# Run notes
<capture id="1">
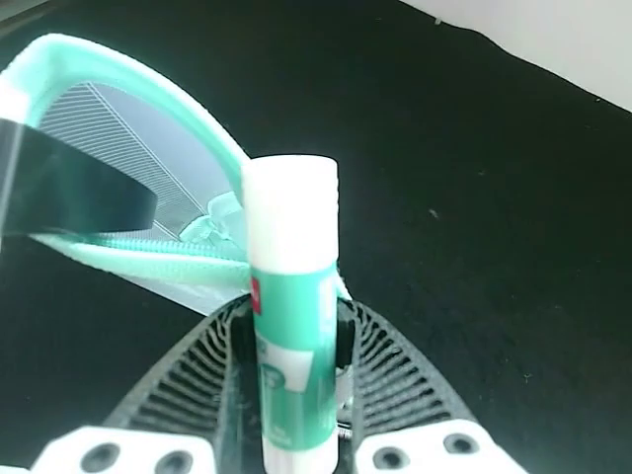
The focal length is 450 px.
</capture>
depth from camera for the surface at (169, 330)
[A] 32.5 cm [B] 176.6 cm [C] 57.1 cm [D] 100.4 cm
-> A
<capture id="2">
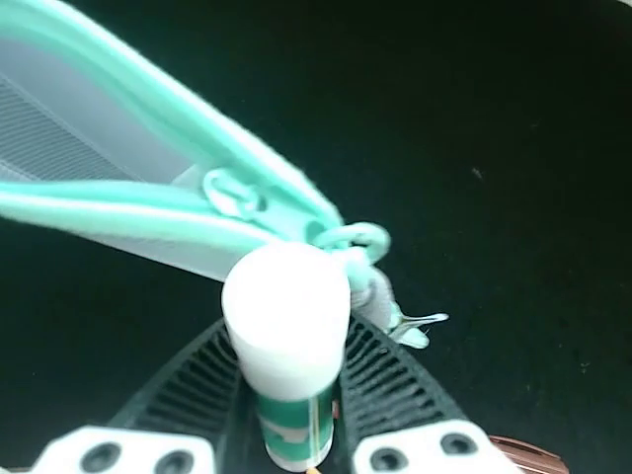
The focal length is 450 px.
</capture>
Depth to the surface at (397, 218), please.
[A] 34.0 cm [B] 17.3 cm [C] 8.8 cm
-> A
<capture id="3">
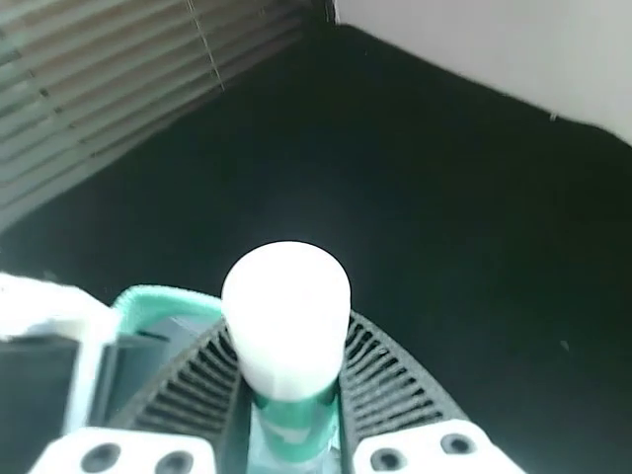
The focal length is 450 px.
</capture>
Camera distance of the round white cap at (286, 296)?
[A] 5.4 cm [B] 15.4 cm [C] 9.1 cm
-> C
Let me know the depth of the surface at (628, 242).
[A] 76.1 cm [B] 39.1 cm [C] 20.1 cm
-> B
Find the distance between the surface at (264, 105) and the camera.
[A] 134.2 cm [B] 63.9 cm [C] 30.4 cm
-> B
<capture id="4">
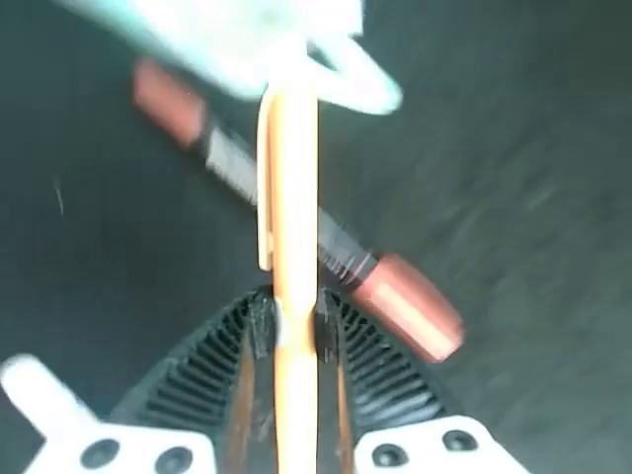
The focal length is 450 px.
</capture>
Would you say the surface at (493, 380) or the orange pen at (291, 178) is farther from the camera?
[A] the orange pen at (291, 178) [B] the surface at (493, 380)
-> B
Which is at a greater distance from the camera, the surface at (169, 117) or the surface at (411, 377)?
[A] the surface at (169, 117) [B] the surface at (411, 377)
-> A
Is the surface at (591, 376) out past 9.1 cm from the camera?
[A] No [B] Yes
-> B
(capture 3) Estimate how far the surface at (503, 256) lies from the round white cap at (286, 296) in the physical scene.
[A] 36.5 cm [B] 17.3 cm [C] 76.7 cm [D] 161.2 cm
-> A
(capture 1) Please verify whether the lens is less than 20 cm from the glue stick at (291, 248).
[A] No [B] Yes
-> B
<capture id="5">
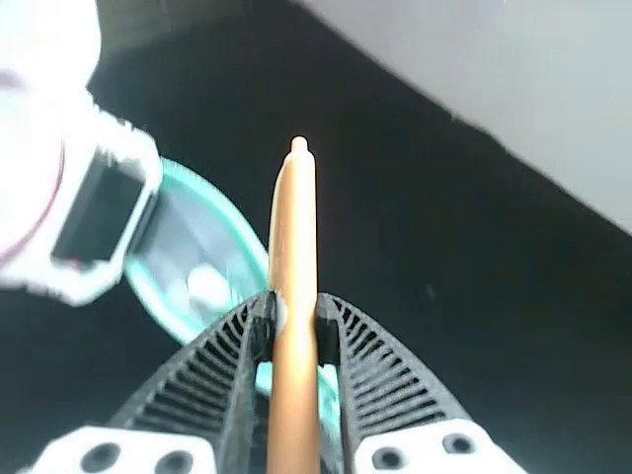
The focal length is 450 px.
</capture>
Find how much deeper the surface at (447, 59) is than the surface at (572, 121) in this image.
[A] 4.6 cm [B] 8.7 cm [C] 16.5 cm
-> B
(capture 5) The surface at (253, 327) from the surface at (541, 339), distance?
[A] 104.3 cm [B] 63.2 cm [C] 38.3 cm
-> C
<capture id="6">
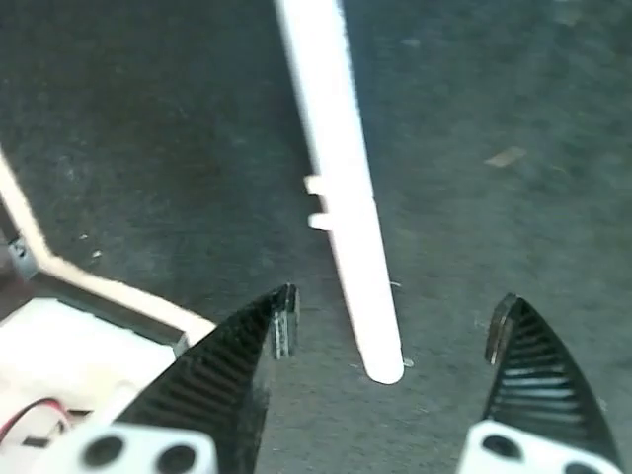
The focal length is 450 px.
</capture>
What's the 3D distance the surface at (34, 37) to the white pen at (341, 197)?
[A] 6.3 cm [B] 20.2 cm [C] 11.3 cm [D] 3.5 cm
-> C
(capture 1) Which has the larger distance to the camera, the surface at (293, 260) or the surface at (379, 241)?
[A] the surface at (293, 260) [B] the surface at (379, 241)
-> B
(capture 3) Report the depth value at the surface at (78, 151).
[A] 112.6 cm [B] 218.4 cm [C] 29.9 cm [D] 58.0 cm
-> D
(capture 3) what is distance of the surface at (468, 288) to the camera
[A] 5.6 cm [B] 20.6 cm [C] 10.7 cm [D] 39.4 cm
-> D
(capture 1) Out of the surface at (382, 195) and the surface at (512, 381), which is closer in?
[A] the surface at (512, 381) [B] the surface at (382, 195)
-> A
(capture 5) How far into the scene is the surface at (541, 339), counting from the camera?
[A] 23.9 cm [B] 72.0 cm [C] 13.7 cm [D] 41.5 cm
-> D
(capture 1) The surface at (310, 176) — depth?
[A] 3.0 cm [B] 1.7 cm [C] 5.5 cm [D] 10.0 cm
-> D
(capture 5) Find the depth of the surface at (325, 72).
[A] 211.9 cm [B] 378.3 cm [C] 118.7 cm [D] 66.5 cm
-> D
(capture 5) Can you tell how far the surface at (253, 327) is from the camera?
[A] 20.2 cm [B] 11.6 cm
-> B
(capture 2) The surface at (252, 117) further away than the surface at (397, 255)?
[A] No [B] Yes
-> B
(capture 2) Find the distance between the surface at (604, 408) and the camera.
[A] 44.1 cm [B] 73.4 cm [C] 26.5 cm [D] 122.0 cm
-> C
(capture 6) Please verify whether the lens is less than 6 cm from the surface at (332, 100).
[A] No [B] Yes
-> A
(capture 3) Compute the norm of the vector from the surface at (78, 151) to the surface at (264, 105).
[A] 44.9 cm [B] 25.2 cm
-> B
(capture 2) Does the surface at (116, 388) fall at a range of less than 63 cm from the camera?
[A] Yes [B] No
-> A
